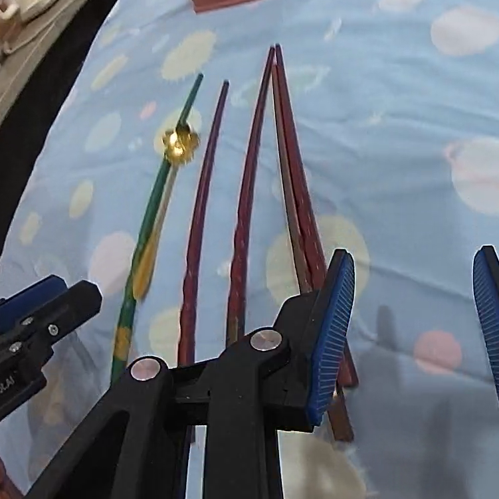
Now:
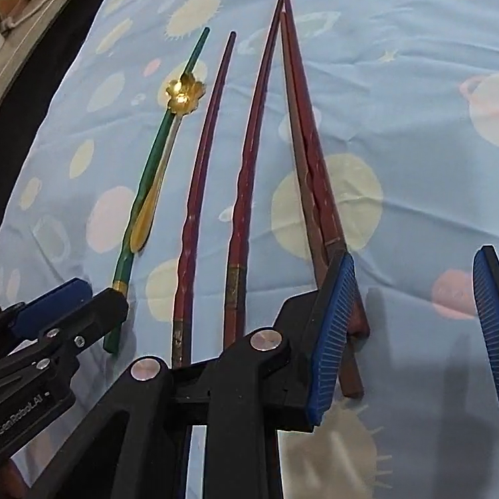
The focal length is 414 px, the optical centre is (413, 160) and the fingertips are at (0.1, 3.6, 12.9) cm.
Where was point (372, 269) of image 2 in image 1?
[359, 326]
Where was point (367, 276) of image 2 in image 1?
[356, 332]
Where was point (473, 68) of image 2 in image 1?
[457, 132]
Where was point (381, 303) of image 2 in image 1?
[368, 359]
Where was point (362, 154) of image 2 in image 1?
[351, 217]
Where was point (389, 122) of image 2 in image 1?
[376, 185]
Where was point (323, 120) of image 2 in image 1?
[314, 181]
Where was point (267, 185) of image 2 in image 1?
[262, 241]
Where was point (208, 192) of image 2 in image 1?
[206, 244]
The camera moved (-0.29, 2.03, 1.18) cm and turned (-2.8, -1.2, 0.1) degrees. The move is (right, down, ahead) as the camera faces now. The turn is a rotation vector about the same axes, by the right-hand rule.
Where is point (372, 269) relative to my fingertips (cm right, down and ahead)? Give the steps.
Same point in image 1: (359, 326)
Lens distortion: too large to triangulate
Depth by eye ≈ 15.7 cm
Right of the camera ≈ -1.6 cm
Down from the camera ≈ 4.3 cm
From the fingertips = (right, down, depth) − fingertips = (-1.6, 4.3, 15.7) − (0.1, 3.6, 12.9) = (-1.7, 0.7, 2.8) cm
If I closed now, would that point be between the fingertips? no
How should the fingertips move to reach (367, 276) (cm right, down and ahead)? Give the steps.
Same point in image 1: (356, 332)
Lens distortion: too large to triangulate
Depth by eye ≈ 15.5 cm
Right of the camera ≈ -1.8 cm
Down from the camera ≈ 4.5 cm
From the fingertips = (right, down, depth) − fingertips = (-1.8, 4.5, 15.5) − (0.1, 3.6, 12.9) = (-1.9, 0.9, 2.6) cm
If I closed now, would that point be between the fingertips? no
